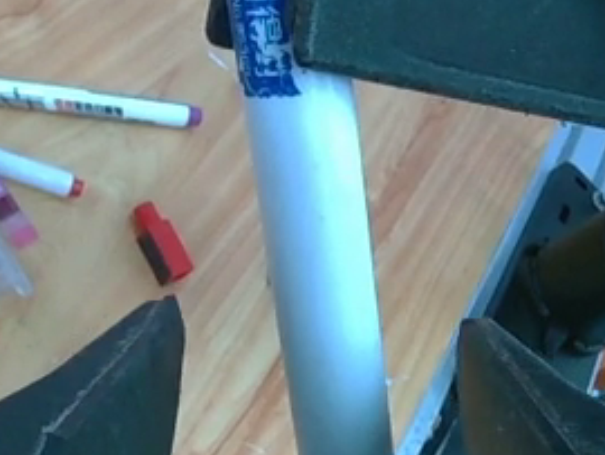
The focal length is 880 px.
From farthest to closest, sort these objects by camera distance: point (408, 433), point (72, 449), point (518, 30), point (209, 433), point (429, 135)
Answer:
point (429, 135), point (408, 433), point (209, 433), point (518, 30), point (72, 449)

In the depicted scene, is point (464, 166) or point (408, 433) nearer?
point (408, 433)

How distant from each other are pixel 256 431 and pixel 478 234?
0.19 m

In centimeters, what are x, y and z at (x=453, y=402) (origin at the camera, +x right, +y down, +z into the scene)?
(7.3, 8.4, 42.1)

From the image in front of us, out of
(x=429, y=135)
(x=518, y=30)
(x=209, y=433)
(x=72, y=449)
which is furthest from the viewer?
(x=429, y=135)

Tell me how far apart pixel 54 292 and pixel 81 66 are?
0.352 feet

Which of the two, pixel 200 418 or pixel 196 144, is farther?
pixel 196 144

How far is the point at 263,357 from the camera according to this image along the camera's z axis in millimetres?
371

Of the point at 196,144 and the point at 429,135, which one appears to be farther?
the point at 429,135

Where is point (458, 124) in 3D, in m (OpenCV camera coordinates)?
(0.092, -0.061, 0.513)

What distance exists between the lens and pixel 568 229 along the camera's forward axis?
464 mm

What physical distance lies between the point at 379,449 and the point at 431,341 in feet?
0.99

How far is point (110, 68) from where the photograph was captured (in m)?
0.39

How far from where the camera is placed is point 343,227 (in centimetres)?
11.7

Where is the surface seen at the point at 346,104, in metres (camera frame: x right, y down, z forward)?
(0.006, -0.016, 0.113)

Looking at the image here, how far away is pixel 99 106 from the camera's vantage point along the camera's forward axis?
36.9 cm

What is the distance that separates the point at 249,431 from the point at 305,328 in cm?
24.0

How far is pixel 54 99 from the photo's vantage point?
0.36m

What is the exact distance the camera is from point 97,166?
366 mm

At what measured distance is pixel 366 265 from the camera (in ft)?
0.40

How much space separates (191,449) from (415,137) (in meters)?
0.23

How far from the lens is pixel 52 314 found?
0.33 m

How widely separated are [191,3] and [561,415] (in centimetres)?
37.4
